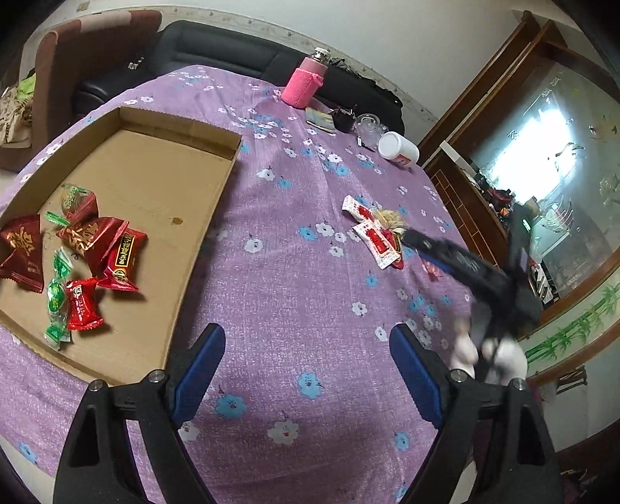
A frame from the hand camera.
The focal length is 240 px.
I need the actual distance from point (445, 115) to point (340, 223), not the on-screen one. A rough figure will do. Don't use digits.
one thousand seven hundred twenty-eight millimetres
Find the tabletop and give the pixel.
(294, 279)
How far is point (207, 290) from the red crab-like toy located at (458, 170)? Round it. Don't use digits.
no red crab-like toy in this image
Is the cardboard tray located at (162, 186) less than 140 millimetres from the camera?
no
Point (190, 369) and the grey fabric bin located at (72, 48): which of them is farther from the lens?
grey fabric bin not found
